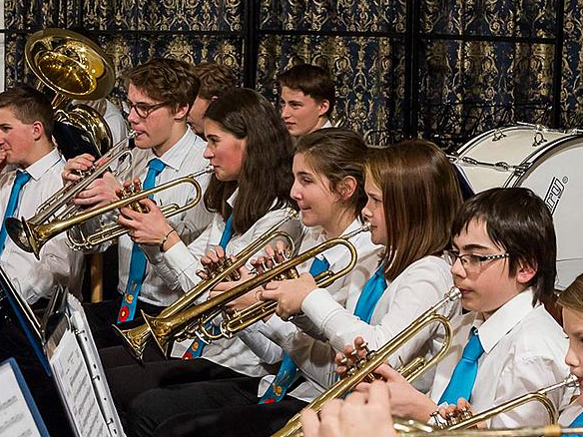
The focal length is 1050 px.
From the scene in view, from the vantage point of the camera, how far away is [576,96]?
18.9 ft

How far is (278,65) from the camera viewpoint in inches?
291

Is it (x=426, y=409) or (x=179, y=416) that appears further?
(x=179, y=416)

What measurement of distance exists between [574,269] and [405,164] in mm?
1374

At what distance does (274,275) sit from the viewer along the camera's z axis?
9.59 feet

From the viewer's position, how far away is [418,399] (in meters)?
2.19

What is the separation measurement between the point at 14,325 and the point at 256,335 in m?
1.01

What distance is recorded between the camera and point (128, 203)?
359cm

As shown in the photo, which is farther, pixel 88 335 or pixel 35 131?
pixel 35 131

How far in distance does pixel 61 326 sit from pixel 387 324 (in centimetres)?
92

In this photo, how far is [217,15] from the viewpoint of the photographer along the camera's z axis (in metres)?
7.65

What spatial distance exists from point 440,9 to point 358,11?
2.22 feet

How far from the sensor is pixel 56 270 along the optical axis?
402 centimetres

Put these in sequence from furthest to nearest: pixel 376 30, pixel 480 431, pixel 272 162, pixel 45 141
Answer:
pixel 376 30 > pixel 45 141 > pixel 272 162 > pixel 480 431

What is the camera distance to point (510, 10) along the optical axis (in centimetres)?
615

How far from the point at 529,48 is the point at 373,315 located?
3.57m

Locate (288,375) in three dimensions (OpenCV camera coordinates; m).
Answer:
(-0.01, 0.45, 3.06)

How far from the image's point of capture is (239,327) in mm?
2961

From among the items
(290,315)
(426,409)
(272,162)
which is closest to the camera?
(426,409)

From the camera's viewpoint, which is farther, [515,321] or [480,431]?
[515,321]

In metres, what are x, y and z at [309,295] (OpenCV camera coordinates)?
(0.05, 0.20, 2.79)

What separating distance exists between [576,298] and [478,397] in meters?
0.45

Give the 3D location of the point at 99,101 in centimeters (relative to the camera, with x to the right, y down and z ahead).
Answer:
(-113, -69, 622)
